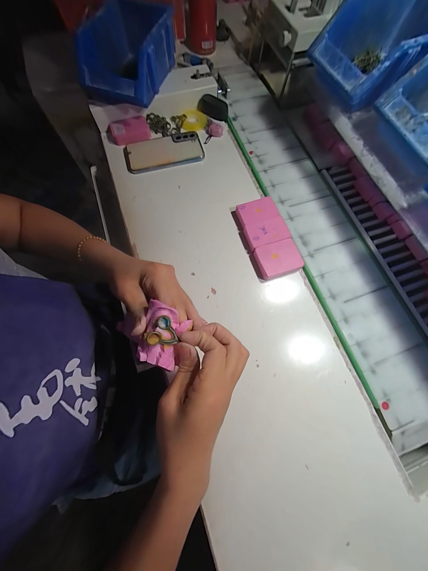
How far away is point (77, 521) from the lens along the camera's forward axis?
0.778 m

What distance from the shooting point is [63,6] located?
0.495 meters

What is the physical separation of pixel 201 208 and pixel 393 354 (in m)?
0.386

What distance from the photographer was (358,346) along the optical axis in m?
0.319

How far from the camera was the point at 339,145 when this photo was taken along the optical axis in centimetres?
43.5

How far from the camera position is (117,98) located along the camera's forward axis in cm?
39.3

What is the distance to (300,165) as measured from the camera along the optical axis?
0.431 metres

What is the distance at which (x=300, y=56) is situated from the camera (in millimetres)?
426

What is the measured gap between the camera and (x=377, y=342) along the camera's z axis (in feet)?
1.055

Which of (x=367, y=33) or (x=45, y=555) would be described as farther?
(x=45, y=555)

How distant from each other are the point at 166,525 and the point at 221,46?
3.205ft

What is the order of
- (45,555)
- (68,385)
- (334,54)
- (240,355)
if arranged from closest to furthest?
(240,355)
(68,385)
(334,54)
(45,555)

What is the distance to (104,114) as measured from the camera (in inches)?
16.69

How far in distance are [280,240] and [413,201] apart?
0.566 ft

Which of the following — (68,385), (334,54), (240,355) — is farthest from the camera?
(334,54)

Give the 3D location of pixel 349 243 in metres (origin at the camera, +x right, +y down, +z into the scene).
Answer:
(0.235, -0.073, 0.377)

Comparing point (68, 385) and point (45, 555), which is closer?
point (68, 385)

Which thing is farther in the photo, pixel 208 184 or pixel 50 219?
pixel 208 184

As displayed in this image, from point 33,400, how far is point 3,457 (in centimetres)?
4.5

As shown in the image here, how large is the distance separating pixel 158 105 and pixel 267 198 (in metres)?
0.299

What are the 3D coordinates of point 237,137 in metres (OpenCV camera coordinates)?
(0.049, -0.310, 0.454)

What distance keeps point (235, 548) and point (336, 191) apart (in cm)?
56.4

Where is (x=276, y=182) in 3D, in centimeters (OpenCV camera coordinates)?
(12.0, -19.5, 41.2)
